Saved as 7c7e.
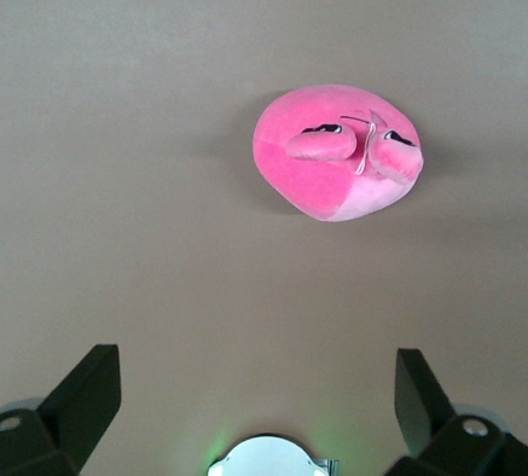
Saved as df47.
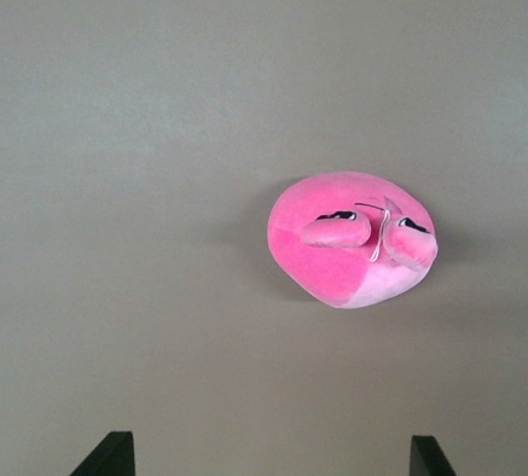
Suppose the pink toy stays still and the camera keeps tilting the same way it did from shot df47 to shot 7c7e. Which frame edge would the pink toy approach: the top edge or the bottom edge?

the top edge

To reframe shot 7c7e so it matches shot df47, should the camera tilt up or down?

up

